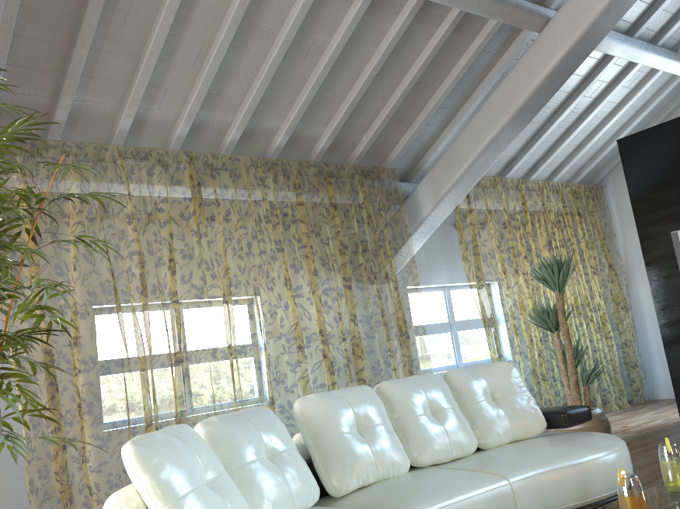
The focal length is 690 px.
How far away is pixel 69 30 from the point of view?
12.9ft

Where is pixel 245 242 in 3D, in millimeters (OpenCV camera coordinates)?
(-1459, -186, 10562)

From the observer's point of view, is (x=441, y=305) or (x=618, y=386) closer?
(x=441, y=305)

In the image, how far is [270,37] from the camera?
460 cm

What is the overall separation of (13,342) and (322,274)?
789 cm

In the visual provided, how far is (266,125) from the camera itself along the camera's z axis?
528cm

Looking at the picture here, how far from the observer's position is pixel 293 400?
32.1 ft

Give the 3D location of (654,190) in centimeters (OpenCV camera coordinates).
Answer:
(284, -58, 627)

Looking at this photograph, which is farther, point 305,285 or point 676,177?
point 305,285

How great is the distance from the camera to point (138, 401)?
9224mm

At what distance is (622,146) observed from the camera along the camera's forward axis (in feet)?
21.3

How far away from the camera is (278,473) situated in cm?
256

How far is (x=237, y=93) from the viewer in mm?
4887

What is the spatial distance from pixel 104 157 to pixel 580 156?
656 cm

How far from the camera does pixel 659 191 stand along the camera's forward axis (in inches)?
246

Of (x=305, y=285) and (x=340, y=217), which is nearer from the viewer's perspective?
(x=305, y=285)

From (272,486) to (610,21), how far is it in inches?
167

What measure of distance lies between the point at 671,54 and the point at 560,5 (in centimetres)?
167

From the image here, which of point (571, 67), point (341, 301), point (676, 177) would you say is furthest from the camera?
point (341, 301)

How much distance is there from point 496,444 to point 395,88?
314 cm

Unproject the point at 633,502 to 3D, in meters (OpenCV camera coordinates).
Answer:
(0.83, 0.70, 1.98)

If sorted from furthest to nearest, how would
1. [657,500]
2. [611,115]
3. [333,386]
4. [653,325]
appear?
[333,386] → [653,325] → [611,115] → [657,500]

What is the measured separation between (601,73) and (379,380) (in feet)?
19.2
